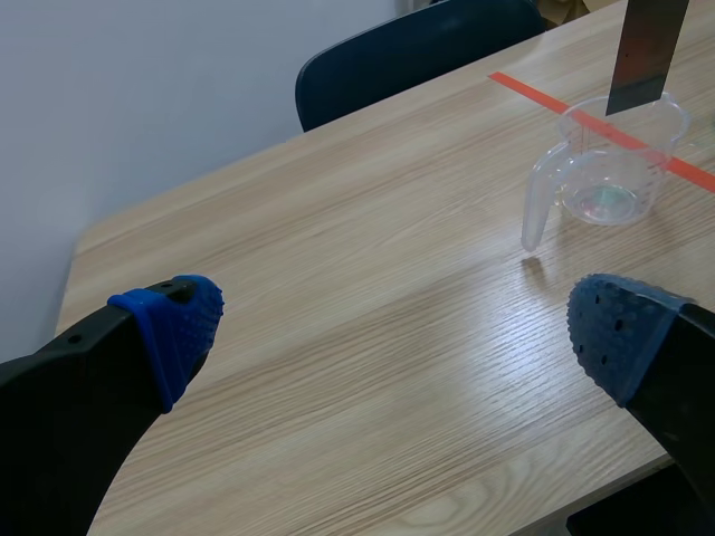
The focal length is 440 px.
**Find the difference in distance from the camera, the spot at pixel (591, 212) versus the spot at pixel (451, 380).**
Approx. 2.2 inches.

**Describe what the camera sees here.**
Two dark gripper fingers with blue textured tips reach in from the left and right over a light wood-grain table. A clear plastic jug with a handle stands toward the upper right, near a strip of red tape and a dark flat piece that comes in from the top edge. Behind the table are a dark chair back and a pale wall.

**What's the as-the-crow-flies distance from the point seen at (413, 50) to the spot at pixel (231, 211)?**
Approx. 16.0 inches.

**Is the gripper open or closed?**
Open, with its fingers wide apart.

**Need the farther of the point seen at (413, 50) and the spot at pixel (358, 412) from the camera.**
The point seen at (413, 50).

